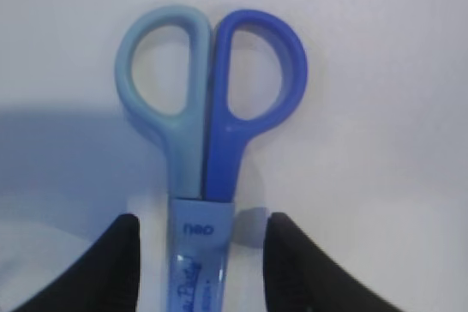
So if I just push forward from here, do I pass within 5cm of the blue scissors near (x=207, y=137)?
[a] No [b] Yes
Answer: [b] Yes
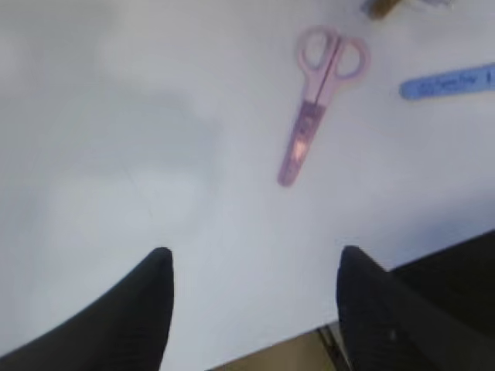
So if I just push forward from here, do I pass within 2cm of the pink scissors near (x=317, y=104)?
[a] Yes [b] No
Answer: [b] No
